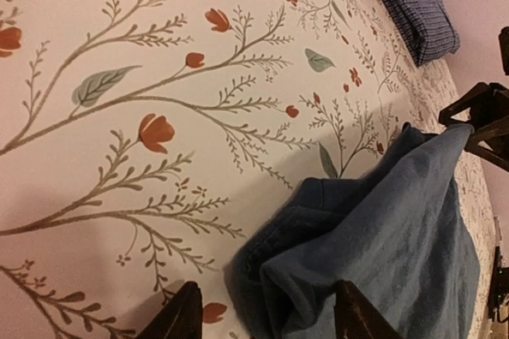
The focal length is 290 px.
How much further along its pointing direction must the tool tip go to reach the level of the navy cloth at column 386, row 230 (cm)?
3.6cm
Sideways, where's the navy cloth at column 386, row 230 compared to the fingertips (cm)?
5.6cm right
